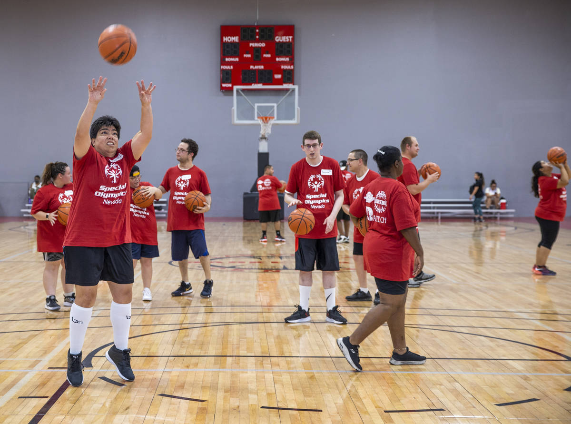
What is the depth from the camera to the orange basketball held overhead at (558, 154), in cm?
712.1
